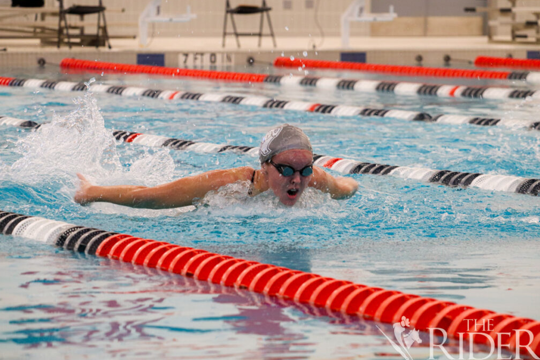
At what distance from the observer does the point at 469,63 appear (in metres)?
25.1

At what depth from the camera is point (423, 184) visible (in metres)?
9.56

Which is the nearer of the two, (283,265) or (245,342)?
(245,342)

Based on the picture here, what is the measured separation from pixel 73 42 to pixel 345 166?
1626 cm

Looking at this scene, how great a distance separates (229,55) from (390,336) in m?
20.5

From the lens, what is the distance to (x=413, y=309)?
16.1 ft

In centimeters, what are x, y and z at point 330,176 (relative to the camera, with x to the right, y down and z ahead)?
(31, -2, 809)

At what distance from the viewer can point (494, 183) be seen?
931 centimetres

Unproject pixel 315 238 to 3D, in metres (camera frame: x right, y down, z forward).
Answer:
(0.21, 0.27, 7.18)

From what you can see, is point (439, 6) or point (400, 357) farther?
point (439, 6)

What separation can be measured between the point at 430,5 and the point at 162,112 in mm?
19720

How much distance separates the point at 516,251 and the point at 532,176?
11.7 ft

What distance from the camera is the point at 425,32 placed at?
34.9 meters

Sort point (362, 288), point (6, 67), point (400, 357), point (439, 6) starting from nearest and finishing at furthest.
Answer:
point (400, 357)
point (362, 288)
point (6, 67)
point (439, 6)

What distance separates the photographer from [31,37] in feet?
85.8

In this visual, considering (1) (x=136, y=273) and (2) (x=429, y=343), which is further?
(1) (x=136, y=273)

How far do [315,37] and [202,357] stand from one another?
2967 centimetres

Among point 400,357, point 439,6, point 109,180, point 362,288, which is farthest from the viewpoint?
point 439,6

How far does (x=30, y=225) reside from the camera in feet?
23.2

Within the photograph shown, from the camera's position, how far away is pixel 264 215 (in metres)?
7.75

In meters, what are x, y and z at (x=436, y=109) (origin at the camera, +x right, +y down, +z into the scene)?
(1.71, -0.72, 16.04)

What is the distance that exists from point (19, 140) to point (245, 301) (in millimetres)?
5808

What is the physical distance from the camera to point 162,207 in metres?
7.55
